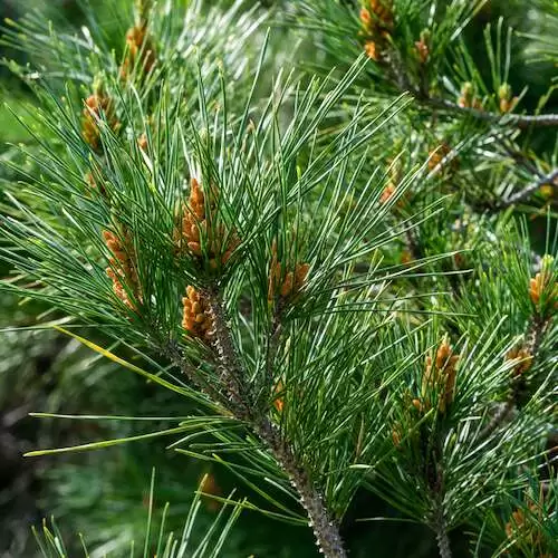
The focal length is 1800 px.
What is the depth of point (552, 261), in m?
0.999
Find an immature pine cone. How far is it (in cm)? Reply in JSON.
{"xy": [203, 229], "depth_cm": 81.6}
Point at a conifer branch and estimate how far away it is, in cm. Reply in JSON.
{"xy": [305, 491], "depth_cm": 88.6}
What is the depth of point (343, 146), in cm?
84.9
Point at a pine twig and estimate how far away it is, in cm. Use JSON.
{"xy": [516, 382], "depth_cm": 100.4}
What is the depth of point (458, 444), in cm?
94.9
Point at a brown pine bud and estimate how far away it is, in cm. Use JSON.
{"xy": [123, 269], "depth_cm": 84.2}
